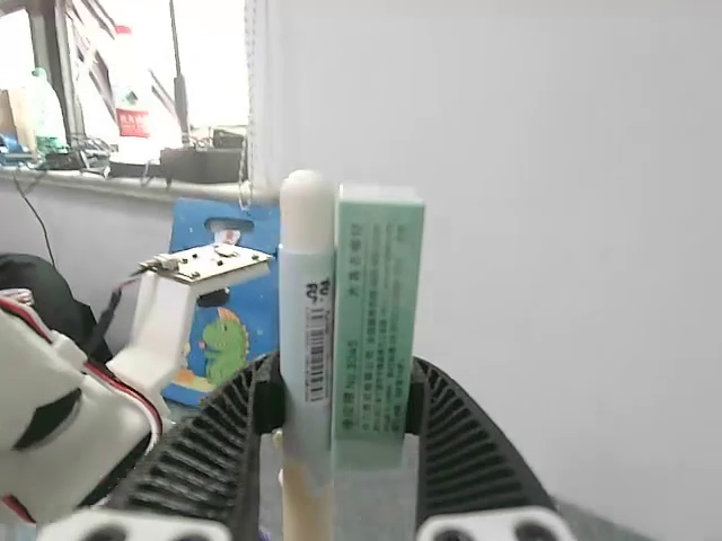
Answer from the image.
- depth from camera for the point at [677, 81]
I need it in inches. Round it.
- Estimated at 16 in.
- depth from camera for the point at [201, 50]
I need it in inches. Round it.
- Estimated at 36 in.
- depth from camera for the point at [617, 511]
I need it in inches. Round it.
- Estimated at 19 in.
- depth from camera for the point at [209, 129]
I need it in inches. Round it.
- Estimated at 37 in.
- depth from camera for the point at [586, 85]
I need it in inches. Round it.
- Estimated at 18 in.
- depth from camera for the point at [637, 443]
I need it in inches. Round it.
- Estimated at 18 in.
